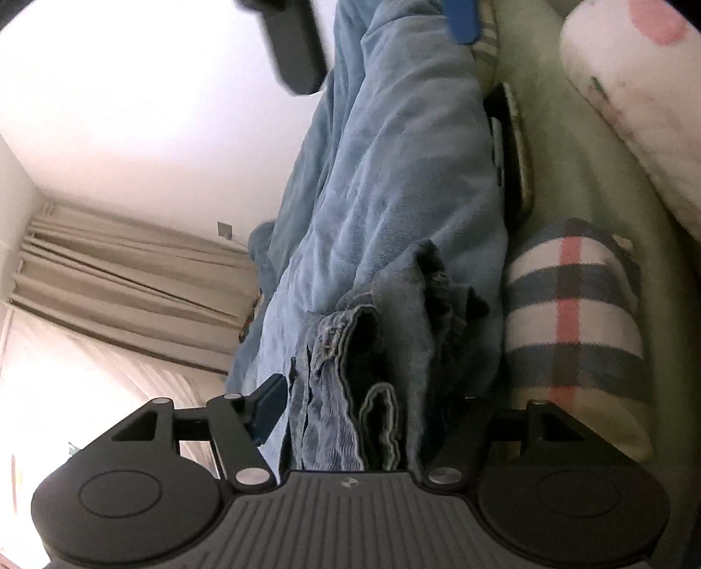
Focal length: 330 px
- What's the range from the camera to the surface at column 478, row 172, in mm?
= 175
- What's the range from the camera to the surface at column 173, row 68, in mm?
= 778
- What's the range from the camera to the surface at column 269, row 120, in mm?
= 1023
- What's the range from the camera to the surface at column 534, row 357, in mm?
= 121
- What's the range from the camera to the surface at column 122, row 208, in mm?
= 1700
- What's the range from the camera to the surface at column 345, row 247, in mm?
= 235
